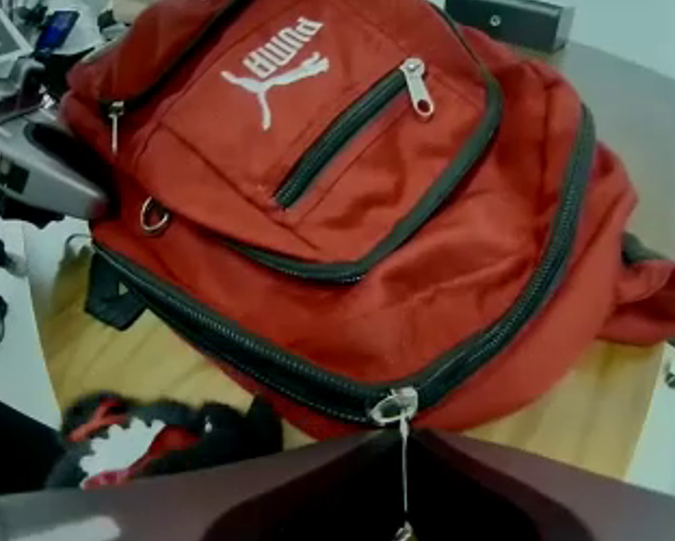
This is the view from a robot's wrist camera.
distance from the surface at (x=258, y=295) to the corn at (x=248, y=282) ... No corn in view
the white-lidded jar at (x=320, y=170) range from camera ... No white-lidded jar in this image
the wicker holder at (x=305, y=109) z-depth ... Can't see any wicker holder
